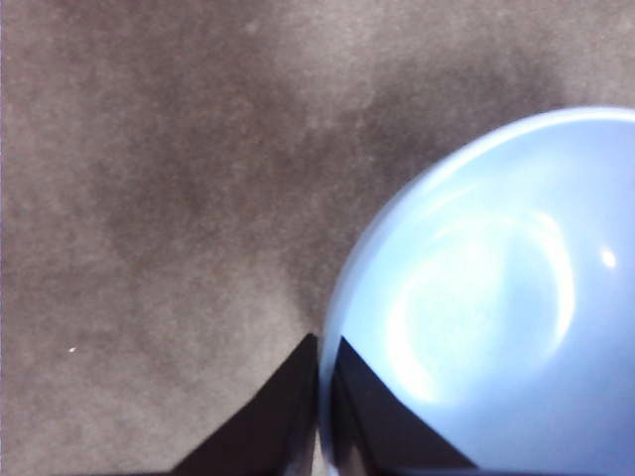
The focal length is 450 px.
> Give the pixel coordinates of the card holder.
I don't see any card holder in this image.
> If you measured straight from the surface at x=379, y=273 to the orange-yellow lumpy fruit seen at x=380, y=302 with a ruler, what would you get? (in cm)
I'd need a view that shows the orange-yellow lumpy fruit, and this one doesn't.
